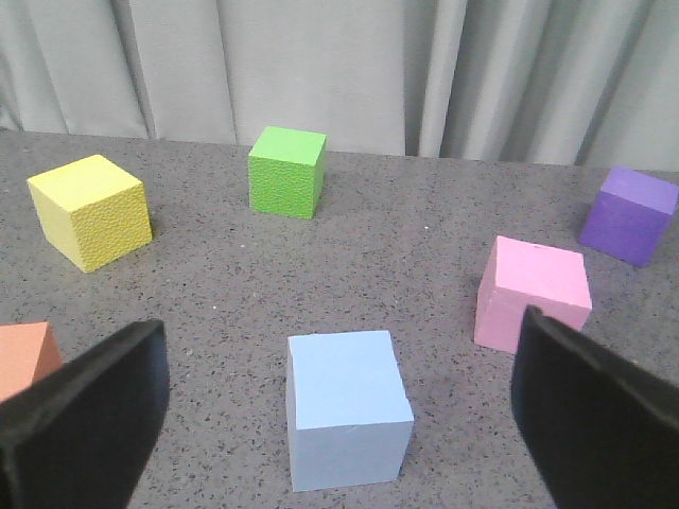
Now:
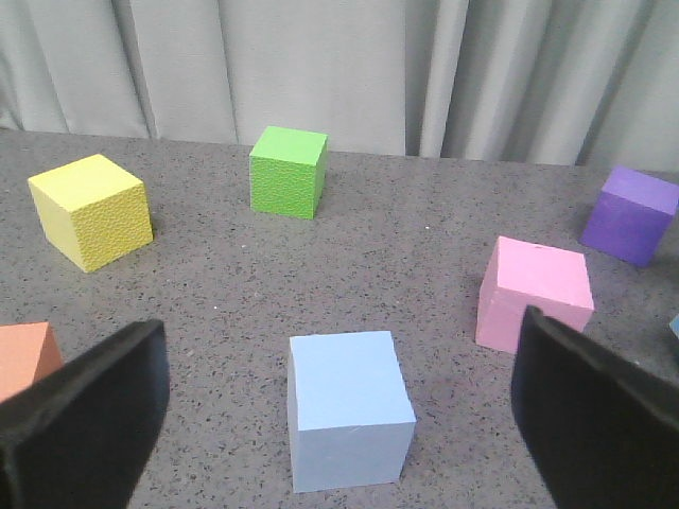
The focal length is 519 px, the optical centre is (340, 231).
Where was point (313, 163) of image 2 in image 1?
[312, 164]
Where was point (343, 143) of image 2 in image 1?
[342, 143]
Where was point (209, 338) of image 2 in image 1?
[208, 338]
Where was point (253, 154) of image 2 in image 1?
[252, 154]
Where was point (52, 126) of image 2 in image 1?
[51, 127]
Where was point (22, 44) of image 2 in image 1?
[22, 44]
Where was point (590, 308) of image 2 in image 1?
[588, 307]
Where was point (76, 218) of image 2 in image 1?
[76, 219]
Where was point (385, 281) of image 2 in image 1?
[384, 281]
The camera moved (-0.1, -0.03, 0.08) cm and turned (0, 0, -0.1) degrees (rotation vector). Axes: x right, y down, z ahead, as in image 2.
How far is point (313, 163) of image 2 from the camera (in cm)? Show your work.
Same point in image 1: (312, 164)
Lens distortion: small
Corrected for the turn = (312, 164) rotated by (0, 0, 0.1) degrees = (312, 164)
Shift in x = 312 - 313 = -1 px, too small to triangulate
Estimated depth ≈ 45.6 cm
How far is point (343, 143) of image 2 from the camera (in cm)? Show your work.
Same point in image 1: (342, 143)
Lens distortion: small
Corrected for the turn = (342, 143) rotated by (0, 0, 0.1) degrees = (342, 143)
Shift in x = 342 - 343 = -1 px, too small to triangulate
Estimated depth ≈ 60.1 cm
